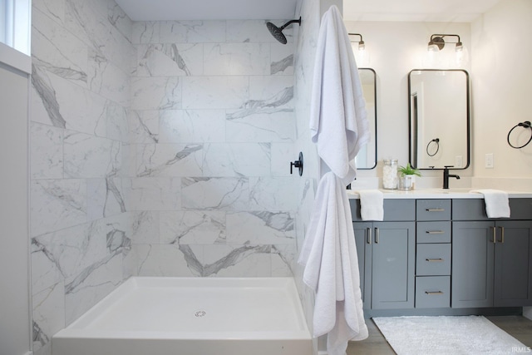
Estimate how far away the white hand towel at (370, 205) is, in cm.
183.7
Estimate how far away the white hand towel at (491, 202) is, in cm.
184.3
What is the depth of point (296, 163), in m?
1.75
